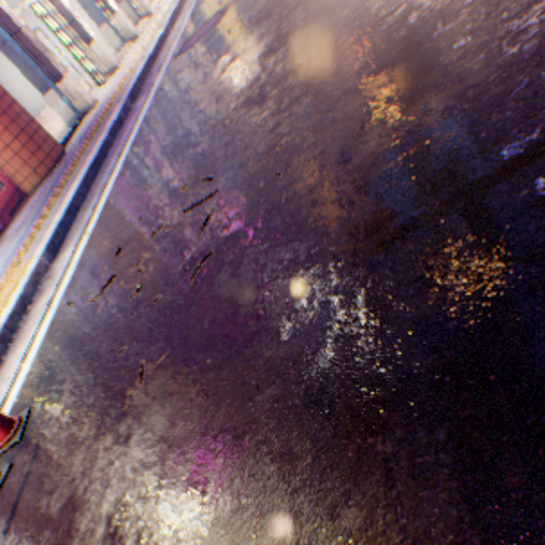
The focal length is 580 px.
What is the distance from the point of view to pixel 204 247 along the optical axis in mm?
4788

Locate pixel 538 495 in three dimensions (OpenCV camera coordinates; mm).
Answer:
(808, 673, 1618)

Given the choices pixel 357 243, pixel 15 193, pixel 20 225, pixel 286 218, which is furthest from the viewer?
pixel 15 193

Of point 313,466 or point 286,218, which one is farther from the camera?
point 286,218

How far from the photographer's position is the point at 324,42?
6.62 metres

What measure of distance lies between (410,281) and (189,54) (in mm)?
10457

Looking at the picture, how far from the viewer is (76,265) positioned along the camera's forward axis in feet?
22.9

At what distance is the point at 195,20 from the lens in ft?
49.9

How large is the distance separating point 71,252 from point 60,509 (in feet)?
15.3

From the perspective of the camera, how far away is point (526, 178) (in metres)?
2.79

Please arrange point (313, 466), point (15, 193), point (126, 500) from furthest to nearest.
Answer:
point (15, 193)
point (126, 500)
point (313, 466)

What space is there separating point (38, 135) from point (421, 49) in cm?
920

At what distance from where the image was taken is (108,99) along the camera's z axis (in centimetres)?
1397

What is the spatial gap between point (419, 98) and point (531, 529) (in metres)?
3.22

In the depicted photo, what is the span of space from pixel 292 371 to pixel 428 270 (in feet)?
2.68

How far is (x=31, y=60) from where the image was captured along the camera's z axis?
46.1ft

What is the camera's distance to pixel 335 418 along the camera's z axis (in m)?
2.41

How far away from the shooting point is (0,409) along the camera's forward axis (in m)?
5.22

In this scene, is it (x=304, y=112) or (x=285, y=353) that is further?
(x=304, y=112)

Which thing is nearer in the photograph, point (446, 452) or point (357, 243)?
point (446, 452)

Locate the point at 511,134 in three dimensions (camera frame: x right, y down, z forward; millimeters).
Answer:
(1239, -681, 3137)

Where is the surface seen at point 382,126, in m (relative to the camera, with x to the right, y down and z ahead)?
(0.76, -0.95, 4.22)

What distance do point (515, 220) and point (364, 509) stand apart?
1.47 meters
